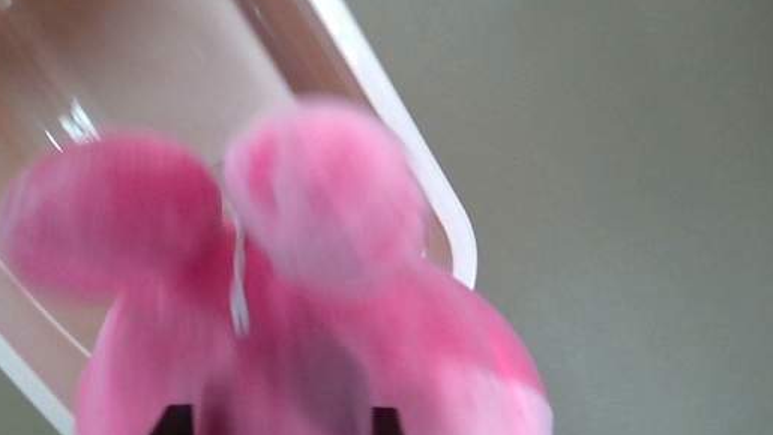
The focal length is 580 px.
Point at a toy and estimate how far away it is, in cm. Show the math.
Location: (293, 323)
Opposite edges: (77, 414), (448, 275)
Size in the image = sqrt((448 - 77)**2 + (414 - 275)**2) = 396 px
Actual size ~ 12.0 cm
Depth = focal length * actual size / size in the image = 580 * 12.0 / 396 = 17.6 cm
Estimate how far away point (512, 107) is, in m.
0.41
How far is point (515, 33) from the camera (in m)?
0.40
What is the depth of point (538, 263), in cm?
44.0
